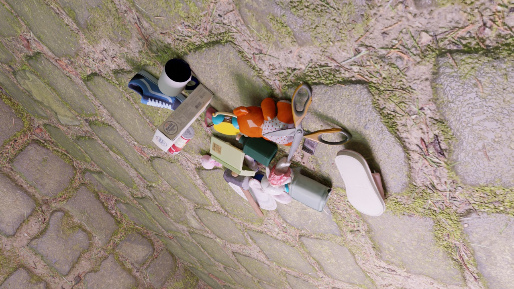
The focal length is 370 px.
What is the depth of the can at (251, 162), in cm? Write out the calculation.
Edges: (246, 154), (256, 171)
Actual span parallel to the image plane: about 7.0 cm
Span in pixels = sqrt((256 - 246)^2 + (171 - 154)^2) = 20 px
Distance = focal length * actual span / span in pixels = 370 * 7.0 / 20 = 129.5 cm
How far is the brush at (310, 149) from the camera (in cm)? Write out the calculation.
Edges: (311, 140), (302, 164)
Actual span parallel to the image plane: about 7.5 cm
Span in pixels = sqrt((311 - 302)^2 + (164 - 140)^2) = 26 px
Distance = focal length * actual span / span in pixels = 370 * 7.5 / 26 = 106.7 cm
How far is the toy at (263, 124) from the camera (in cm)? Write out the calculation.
Edges: (237, 121), (293, 121)
Actual span parallel to the image plane: about 15.7 cm
Span in pixels = 293 - 237 = 56 px
Distance = focal length * actual span / span in pixels = 370 * 15.7 / 56 = 103.7 cm
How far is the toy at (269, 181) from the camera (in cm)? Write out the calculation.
Edges: (284, 156), (284, 204)
Actual span parallel to the image plane: about 15.5 cm
Span in pixels = 204 - 156 = 48 px
Distance = focal length * actual span / span in pixels = 370 * 15.5 / 48 = 119.5 cm
